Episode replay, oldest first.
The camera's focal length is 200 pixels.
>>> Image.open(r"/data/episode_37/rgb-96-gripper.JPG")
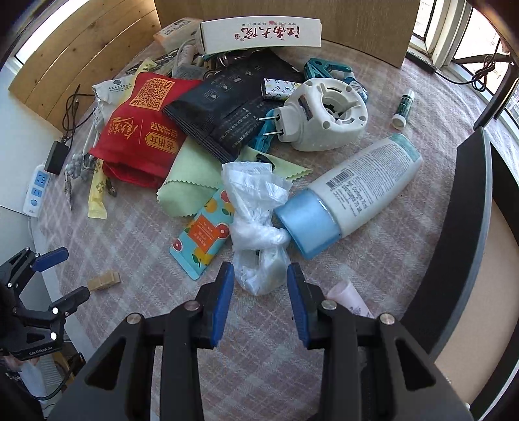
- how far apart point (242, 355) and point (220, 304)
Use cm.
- 8.7 centimeters
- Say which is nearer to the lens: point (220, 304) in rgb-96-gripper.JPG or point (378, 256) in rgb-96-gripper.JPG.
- point (220, 304) in rgb-96-gripper.JPG
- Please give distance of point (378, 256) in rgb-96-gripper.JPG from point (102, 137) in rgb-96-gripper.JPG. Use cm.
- 26.3 centimeters
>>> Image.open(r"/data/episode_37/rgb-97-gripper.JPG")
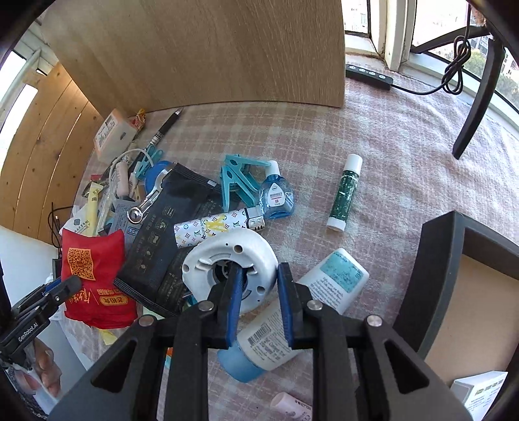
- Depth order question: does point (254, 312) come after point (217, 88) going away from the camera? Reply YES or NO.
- NO
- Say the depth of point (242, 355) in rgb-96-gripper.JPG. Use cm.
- 13.2 centimeters
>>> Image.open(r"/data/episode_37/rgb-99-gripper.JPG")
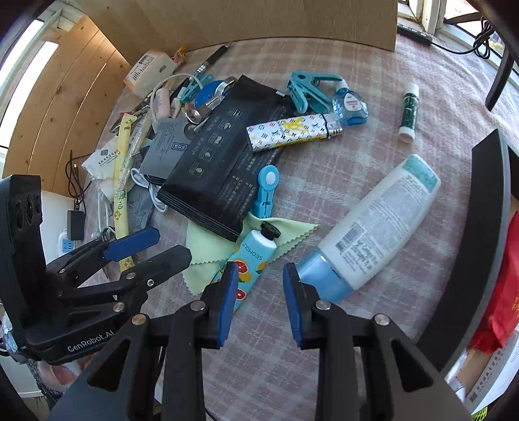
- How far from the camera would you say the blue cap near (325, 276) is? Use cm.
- 12.3 centimeters
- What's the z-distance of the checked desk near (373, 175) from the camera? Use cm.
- 14.3 centimeters
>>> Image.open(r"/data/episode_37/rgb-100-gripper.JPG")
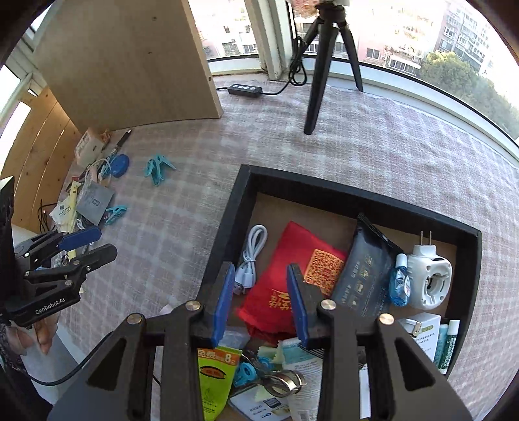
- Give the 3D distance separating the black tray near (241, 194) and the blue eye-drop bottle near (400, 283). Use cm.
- 17.8 centimeters
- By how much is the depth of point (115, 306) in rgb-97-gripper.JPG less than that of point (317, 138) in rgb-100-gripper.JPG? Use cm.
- 9.2 centimeters
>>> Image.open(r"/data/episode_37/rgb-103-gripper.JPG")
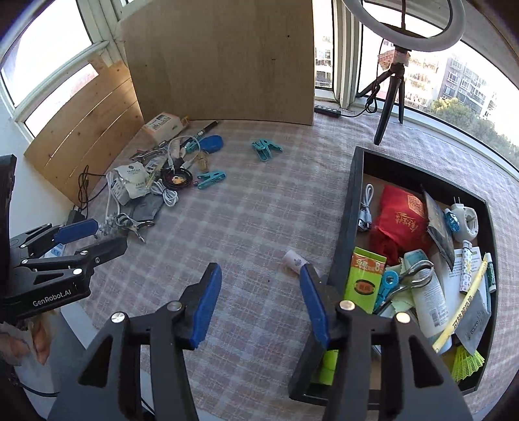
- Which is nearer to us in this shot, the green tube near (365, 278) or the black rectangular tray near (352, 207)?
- the green tube
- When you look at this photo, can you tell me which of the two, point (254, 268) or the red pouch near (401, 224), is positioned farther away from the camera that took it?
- point (254, 268)
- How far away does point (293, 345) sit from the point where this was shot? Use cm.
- 20.5 centimeters
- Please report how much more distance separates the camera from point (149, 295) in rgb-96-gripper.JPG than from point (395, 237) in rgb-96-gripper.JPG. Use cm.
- 2.1 centimeters
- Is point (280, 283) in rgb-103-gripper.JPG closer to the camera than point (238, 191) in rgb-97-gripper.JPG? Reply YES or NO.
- NO
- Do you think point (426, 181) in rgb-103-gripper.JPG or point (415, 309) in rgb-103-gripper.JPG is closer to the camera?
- point (415, 309) in rgb-103-gripper.JPG
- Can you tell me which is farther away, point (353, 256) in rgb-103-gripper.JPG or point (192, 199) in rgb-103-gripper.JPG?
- point (192, 199) in rgb-103-gripper.JPG
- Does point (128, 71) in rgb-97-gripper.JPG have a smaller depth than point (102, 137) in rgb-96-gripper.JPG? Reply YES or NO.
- NO
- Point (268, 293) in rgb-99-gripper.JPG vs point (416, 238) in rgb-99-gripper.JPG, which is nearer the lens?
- point (416, 238) in rgb-99-gripper.JPG
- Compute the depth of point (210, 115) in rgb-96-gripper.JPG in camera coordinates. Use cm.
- 13.4 centimeters
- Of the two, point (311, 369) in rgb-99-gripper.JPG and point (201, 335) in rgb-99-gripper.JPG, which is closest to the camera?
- point (201, 335) in rgb-99-gripper.JPG
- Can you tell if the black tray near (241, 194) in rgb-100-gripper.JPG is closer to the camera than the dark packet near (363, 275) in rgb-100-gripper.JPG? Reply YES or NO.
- NO
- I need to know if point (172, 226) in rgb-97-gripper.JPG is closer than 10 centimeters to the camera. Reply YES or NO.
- NO
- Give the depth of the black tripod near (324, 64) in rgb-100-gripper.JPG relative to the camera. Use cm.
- 17.8 centimeters
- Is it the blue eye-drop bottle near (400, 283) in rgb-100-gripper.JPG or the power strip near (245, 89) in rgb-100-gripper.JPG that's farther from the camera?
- the power strip
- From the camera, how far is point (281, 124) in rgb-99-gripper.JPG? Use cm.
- 14.5 centimeters
